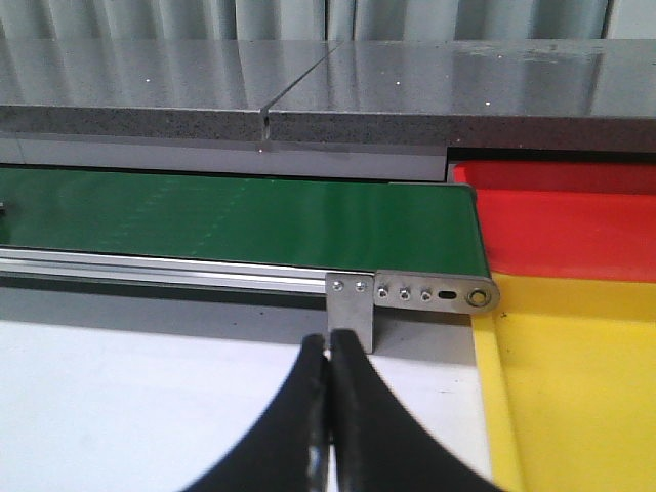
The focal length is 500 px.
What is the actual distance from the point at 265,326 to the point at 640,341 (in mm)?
277

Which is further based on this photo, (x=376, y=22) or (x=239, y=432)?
(x=376, y=22)

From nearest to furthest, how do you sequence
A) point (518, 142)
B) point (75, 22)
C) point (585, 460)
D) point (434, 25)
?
point (585, 460) < point (518, 142) < point (434, 25) < point (75, 22)

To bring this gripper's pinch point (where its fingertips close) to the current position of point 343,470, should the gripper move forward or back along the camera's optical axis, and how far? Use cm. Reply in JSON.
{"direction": "back", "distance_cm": 3.8}

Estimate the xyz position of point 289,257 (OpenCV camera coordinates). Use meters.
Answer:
(-0.025, 0.017, 0.357)

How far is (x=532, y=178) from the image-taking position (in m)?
0.60

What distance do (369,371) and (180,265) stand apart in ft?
0.95

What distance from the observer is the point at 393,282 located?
0.34 metres

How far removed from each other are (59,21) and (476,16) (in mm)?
1060

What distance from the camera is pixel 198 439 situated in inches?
12.21

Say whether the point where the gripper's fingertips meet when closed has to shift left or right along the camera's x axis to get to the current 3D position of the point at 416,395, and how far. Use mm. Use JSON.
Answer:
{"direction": "right", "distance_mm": 58}

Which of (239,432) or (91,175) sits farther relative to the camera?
(91,175)

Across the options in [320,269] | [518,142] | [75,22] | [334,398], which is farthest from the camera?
[75,22]

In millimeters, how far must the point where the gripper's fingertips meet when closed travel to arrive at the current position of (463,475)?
56

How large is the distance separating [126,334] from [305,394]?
352 millimetres

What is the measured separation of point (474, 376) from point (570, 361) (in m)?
0.07

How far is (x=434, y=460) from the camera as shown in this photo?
0.218 feet

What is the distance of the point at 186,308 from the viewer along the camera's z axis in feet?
1.40

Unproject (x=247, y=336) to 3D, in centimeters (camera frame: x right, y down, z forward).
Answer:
(-6.0, 7.9, 39.1)

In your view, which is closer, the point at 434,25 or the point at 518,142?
the point at 518,142

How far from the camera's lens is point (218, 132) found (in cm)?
63.9

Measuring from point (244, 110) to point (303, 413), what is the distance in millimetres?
579

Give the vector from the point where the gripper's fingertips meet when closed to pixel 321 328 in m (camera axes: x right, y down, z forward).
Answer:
(-0.006, 0.042, 0.281)

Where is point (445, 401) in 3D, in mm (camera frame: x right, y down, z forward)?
(78, 108, 329)

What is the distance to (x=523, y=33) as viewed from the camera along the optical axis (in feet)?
3.81

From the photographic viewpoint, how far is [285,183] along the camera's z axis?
47.5cm

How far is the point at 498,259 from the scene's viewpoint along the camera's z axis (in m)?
0.48
